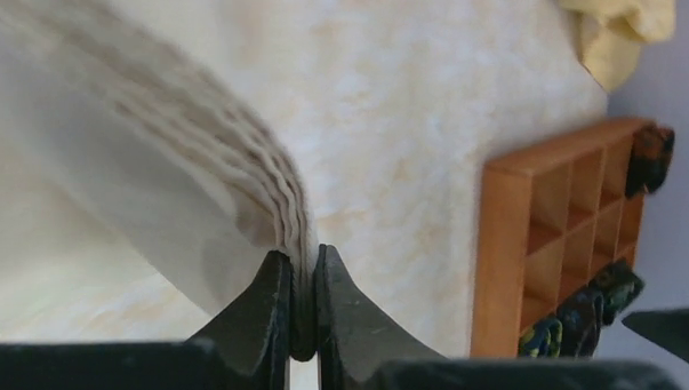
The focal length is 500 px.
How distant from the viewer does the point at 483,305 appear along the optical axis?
1.730 feet

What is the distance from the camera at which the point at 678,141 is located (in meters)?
0.708

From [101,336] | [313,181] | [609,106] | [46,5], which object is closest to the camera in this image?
[46,5]

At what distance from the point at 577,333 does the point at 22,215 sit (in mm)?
550

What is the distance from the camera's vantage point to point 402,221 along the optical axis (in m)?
0.418

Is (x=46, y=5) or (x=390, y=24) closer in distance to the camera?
(x=46, y=5)

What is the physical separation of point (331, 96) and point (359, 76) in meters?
0.030

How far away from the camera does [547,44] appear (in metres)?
0.535

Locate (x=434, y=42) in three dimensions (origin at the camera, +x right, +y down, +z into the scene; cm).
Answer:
(7.1, -12.2, 40.2)

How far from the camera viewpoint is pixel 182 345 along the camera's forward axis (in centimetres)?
3.3

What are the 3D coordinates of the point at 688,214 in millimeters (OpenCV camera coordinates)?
(478, 27, 724)

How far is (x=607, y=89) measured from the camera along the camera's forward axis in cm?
67.1

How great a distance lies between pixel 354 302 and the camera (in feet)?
0.326

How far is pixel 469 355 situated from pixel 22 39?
0.223m

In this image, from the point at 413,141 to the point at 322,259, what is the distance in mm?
289

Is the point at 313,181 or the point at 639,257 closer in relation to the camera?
the point at 313,181

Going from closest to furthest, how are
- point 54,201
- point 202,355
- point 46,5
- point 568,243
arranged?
point 202,355, point 46,5, point 54,201, point 568,243

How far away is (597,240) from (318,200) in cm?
45.9

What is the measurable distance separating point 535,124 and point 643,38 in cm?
13.8

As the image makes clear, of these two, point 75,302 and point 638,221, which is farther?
point 638,221

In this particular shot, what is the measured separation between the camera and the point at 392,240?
413 mm

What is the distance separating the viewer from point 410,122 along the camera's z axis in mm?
400

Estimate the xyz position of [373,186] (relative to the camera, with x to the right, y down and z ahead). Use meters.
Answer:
(0.021, -0.006, 0.384)
